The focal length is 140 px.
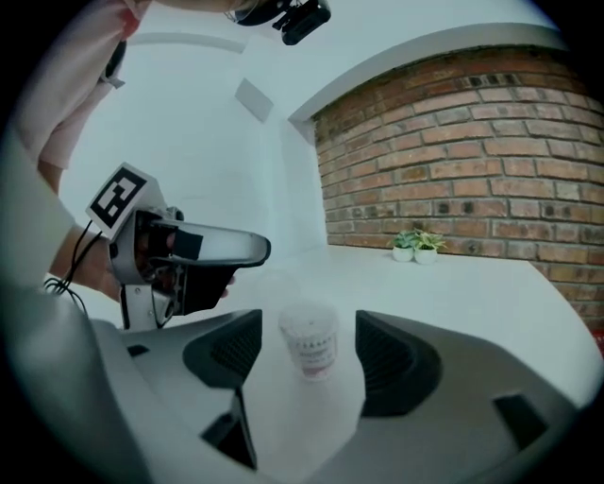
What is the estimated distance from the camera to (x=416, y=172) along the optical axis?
0.37 m

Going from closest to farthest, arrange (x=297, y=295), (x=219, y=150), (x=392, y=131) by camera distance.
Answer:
(x=297, y=295)
(x=392, y=131)
(x=219, y=150)

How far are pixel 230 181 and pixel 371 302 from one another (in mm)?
681

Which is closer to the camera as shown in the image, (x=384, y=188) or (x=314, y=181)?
(x=384, y=188)

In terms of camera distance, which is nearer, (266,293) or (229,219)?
(266,293)

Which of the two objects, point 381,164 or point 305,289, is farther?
point 381,164

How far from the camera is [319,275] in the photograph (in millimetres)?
391

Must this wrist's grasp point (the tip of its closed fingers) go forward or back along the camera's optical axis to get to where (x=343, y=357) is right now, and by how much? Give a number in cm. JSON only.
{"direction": "forward", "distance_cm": 3.6}

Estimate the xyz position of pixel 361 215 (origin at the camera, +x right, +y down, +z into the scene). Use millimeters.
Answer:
(227, -108, 561)

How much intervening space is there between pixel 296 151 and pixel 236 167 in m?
0.29

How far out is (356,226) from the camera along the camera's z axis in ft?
1.94

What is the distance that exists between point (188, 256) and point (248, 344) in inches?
2.60

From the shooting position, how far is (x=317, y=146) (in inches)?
25.64

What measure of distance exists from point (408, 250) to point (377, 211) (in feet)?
0.71

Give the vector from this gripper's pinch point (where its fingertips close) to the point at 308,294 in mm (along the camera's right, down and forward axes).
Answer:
(9, 66, 198)

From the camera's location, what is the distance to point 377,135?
0.43 metres

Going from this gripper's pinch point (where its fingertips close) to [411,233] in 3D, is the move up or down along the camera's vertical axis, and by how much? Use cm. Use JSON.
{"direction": "up", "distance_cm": 7.3}

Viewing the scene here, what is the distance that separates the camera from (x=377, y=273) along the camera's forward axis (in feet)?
1.11

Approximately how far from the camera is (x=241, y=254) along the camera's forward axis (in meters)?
0.09

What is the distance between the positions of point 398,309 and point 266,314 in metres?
0.24

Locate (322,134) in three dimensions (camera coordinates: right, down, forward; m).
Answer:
(0.075, -0.530, 0.610)

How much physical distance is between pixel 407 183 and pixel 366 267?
0.32 m

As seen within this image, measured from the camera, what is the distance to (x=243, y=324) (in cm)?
6.8

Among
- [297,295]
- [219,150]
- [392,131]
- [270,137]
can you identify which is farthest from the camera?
[270,137]

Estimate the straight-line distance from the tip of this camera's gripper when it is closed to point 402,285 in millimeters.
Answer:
265

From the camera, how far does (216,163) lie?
0.52m

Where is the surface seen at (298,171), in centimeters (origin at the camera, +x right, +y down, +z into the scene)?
(-3.9, -32.5, 62.4)
